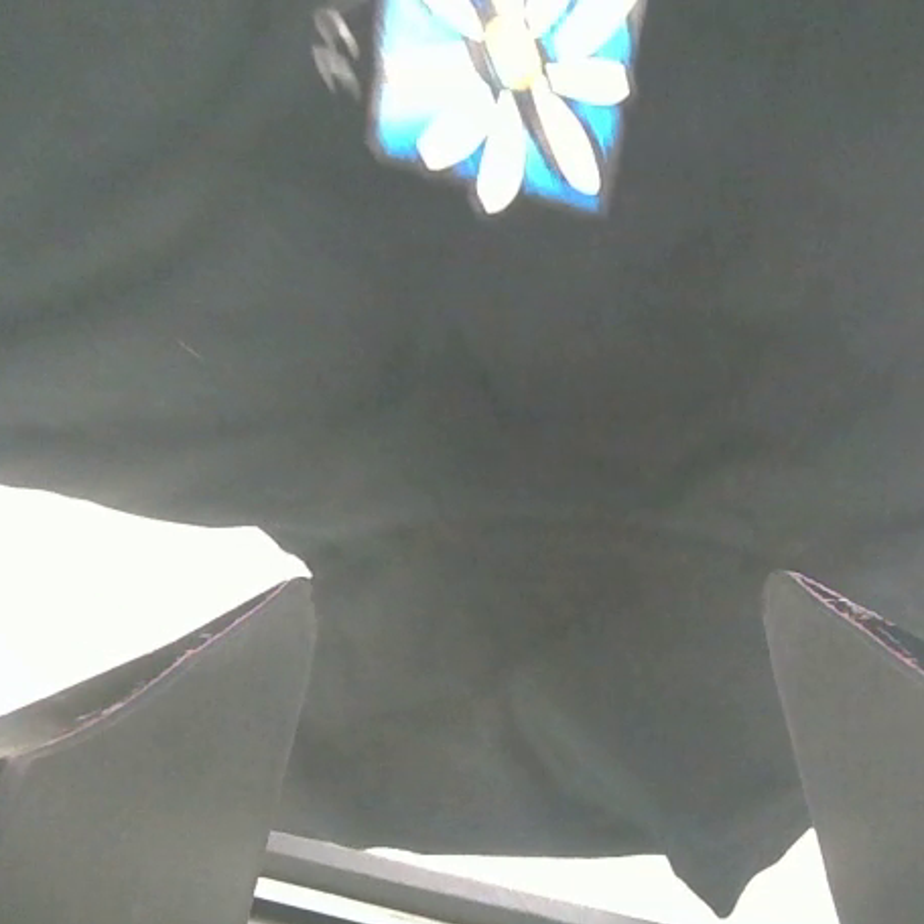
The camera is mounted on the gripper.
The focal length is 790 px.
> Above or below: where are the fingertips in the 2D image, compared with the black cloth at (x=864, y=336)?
In the 2D image, the fingertips are below the black cloth at (x=864, y=336).
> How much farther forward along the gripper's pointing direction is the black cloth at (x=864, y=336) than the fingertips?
Around 0.099m to go.
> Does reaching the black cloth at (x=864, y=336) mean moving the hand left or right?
The black cloth at (x=864, y=336)? right.
